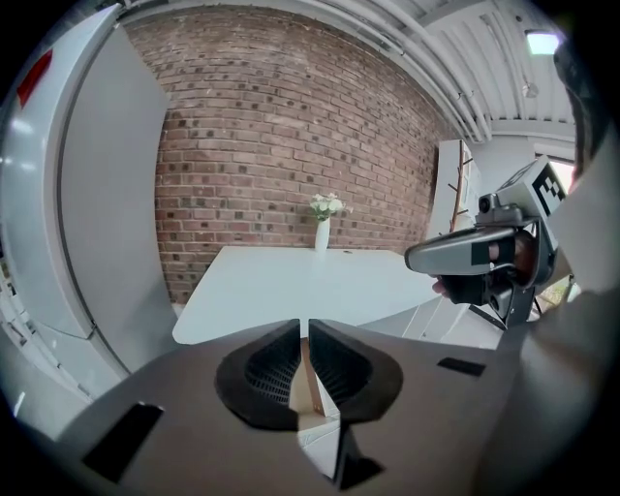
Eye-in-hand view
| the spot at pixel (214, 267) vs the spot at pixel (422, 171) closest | the spot at pixel (214, 267) |
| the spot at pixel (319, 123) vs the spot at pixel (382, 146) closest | the spot at pixel (319, 123) |
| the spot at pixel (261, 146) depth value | 64.4 centimetres |
